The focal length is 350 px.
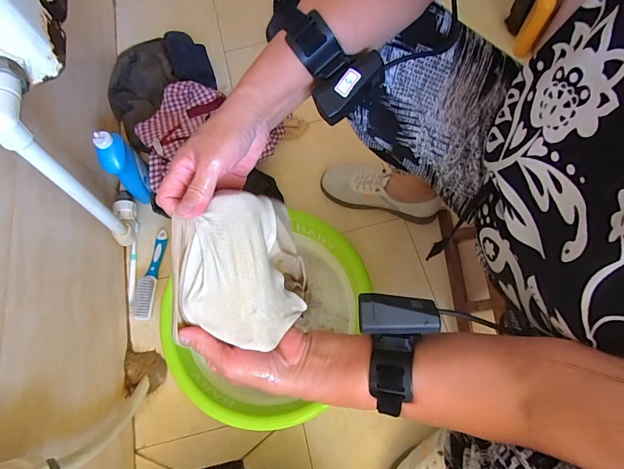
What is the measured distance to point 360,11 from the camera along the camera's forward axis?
299 mm

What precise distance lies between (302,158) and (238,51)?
1.286 feet

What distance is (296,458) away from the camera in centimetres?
60.2

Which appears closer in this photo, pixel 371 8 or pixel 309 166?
pixel 371 8

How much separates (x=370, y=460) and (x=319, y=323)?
0.798 ft

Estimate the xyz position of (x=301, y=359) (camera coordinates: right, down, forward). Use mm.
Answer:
(-10, 116, 325)

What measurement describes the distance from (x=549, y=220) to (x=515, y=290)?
127 mm

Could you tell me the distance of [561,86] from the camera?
0.236 meters

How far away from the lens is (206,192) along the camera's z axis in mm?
312

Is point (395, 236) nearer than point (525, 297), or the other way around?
point (525, 297)

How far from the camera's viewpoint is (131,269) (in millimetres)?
717

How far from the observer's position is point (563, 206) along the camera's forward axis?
0.832 feet

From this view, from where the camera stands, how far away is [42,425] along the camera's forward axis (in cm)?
44.1

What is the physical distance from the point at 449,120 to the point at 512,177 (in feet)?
0.473

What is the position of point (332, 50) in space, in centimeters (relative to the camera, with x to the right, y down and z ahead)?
(1.8, -16.4, 31.1)

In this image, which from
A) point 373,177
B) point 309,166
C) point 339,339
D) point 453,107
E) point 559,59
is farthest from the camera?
point 309,166

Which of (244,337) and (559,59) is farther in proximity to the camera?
(244,337)

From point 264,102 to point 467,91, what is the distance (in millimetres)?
228

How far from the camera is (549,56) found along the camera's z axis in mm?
247

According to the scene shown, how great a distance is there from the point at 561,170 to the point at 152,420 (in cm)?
70.4

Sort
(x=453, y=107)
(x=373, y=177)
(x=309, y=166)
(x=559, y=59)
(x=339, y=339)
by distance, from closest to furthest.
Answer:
(x=559, y=59) → (x=339, y=339) → (x=453, y=107) → (x=373, y=177) → (x=309, y=166)

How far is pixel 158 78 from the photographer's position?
846 millimetres

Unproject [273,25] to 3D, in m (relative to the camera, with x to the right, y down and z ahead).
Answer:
(-0.105, -0.559, 0.924)
